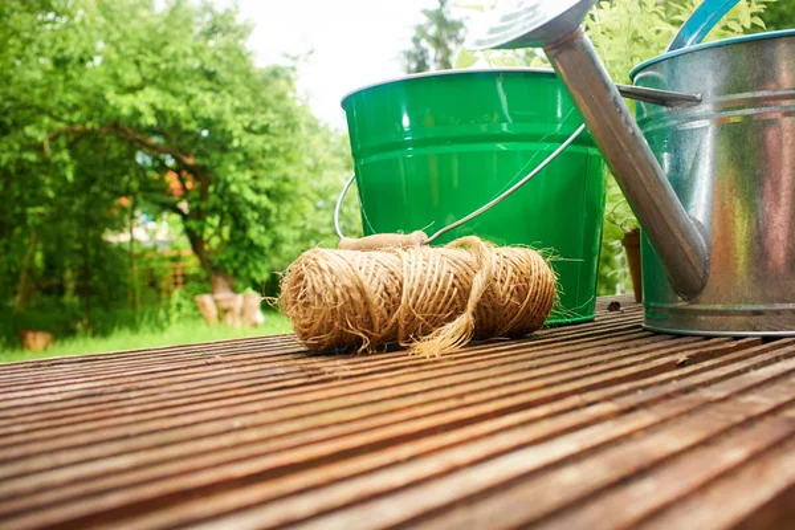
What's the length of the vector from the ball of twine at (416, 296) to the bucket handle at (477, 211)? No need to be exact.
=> 12 cm
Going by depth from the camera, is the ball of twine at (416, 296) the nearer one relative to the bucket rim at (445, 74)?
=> Yes
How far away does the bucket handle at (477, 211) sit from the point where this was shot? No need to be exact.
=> 86 cm
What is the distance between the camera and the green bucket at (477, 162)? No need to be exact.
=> 91 cm
